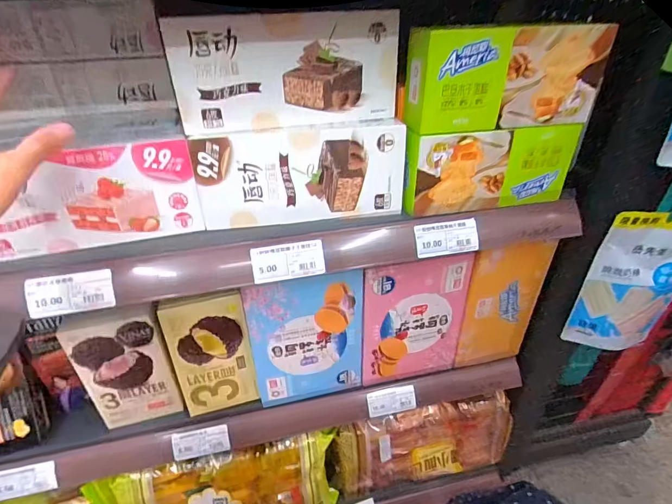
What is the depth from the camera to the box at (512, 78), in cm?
40.1
